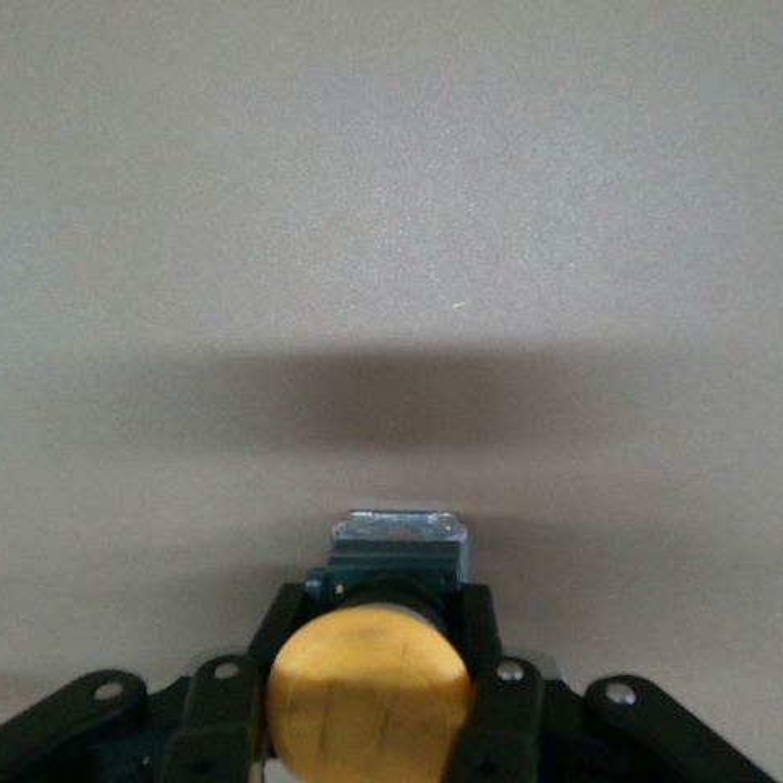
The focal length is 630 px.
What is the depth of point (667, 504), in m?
0.186
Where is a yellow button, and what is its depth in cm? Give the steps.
Location: (369, 689)
Endpoints: (266, 694), (470, 694)
Span in pixels = 470 - 266 = 204 px
True span ≈ 3.8 cm
Distance from the camera = focal length · true span / span in pixels = 630 · 3.8 / 204 = 11.7 cm
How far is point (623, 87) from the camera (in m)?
0.172
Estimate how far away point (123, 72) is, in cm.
17.4
